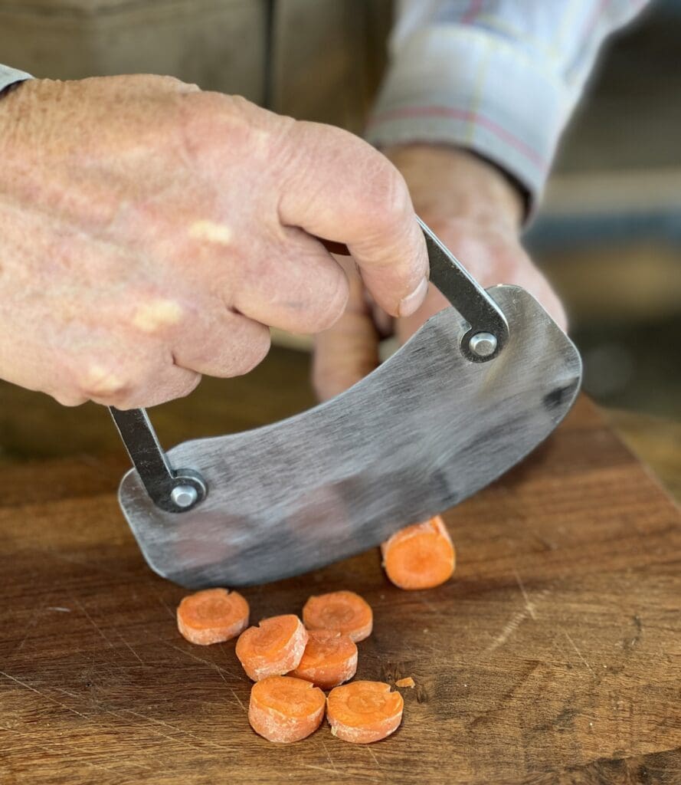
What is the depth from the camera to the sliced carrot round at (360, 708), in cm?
58.1
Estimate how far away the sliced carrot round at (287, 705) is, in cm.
57.9
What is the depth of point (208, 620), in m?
0.621
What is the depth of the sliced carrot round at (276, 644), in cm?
60.2
